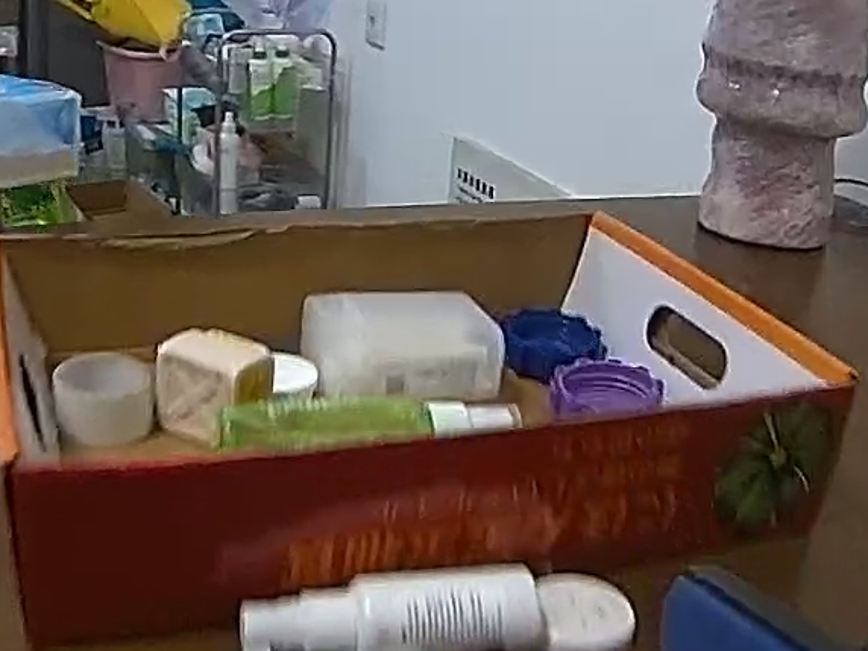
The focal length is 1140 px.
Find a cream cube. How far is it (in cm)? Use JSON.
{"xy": [213, 381], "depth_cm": 47.5}
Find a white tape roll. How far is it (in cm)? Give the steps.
Position in the image: (103, 399)
Edges: (52, 399), (154, 399)
Apparent size = 154 - 52 = 102 px
True size ≈ 4.4 cm
Depth = focal length * true size / apparent size = 1140 * 4.4 / 102 = 49.2 cm
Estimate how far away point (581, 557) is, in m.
0.403
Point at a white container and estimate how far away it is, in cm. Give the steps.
Position in the image: (402, 343)
Edges: (301, 346), (503, 346)
Apparent size = 503 - 301 = 202 px
True size ≈ 9.4 cm
Depth = focal length * true size / apparent size = 1140 * 9.4 / 202 = 53.0 cm
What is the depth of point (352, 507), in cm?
36.2
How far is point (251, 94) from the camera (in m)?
2.206
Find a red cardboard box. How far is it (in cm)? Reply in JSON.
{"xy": [407, 518], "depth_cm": 37.1}
